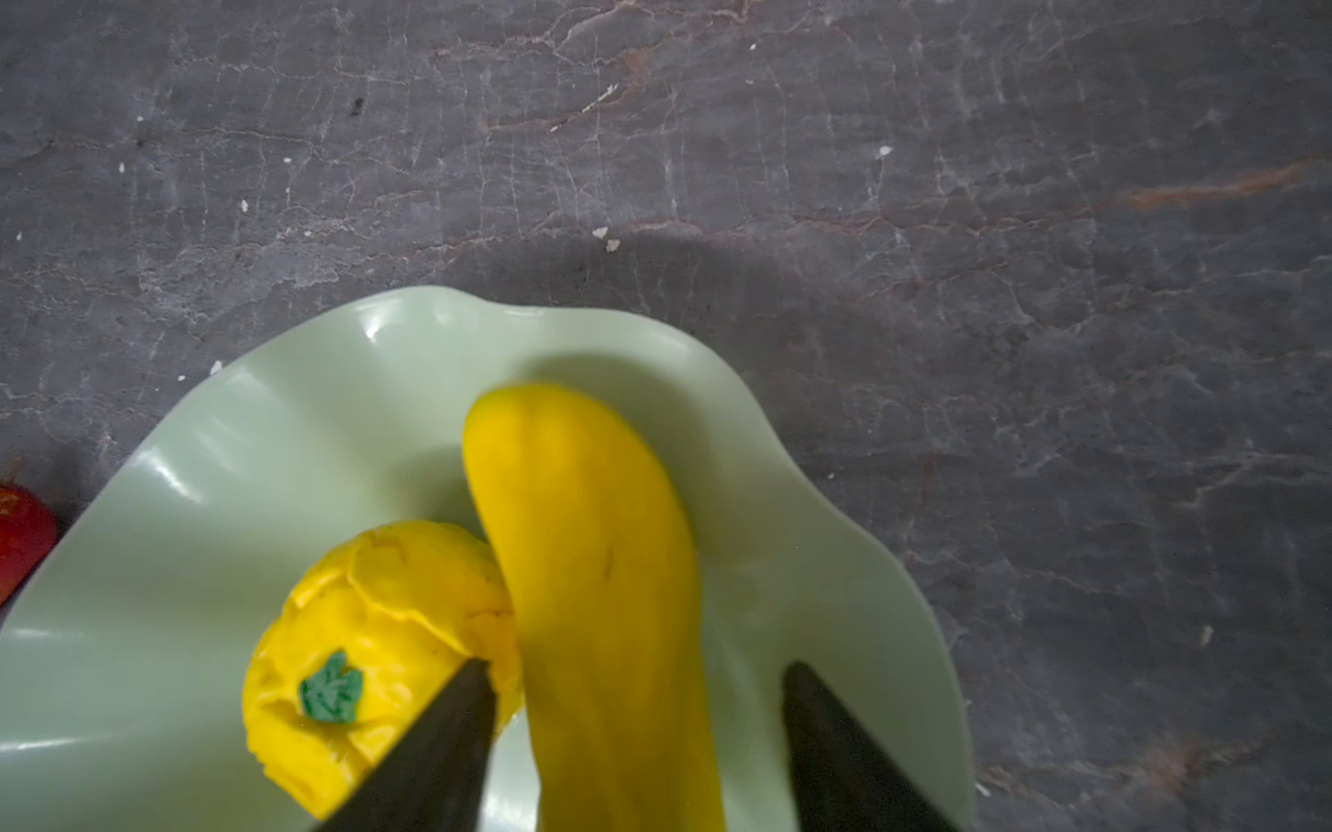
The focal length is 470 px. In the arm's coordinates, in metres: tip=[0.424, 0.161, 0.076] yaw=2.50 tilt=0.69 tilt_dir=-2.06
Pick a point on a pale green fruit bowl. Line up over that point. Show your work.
Pale green fruit bowl: at (307, 448)
Going straight down, the gripper lands at: (663, 615)
Error right in the image ~ -0.095 m
Error up in the image ~ 0.049 m
Image right, in the arm's axes = (cos(yaw), sin(yaw)) = (cos(2.50), sin(2.50)) = (-0.801, 0.598)
Image up, in the arm's axes = (-sin(yaw), cos(yaw)) = (-0.598, -0.801)
Move = error right * image right + error up * image up = -0.095 * (-0.801, 0.598) + 0.049 * (-0.598, -0.801) = (0.047, -0.096) m
Target = tip + move = (0.424, 0.161) + (0.047, -0.096) = (0.471, 0.065) m
Distance to move = sqrt(0.047**2 + (-0.096)**2) = 0.107 m
Lined up already (within 0.02 m)? 0.107 >= 0.02, so no
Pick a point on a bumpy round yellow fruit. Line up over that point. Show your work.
Bumpy round yellow fruit: at (399, 604)
Going straight down, the gripper lands at: (663, 615)
Error right in the image ~ -0.052 m
Error up in the image ~ 0.013 m
Image right, in the arm's axes = (cos(yaw), sin(yaw)) = (cos(2.50), sin(2.50)) = (-0.801, 0.598)
Image up, in the arm's axes = (-sin(yaw), cos(yaw)) = (-0.598, -0.801)
Move = error right * image right + error up * image up = -0.052 * (-0.801, 0.598) + 0.013 * (-0.598, -0.801) = (0.034, -0.042) m
Target = tip + move = (0.424, 0.161) + (0.034, -0.042) = (0.458, 0.119) m
Distance to move = sqrt(0.034**2 + (-0.042)**2) = 0.054 m
Lined up already (within 0.02 m)? 0.054 >= 0.02, so no
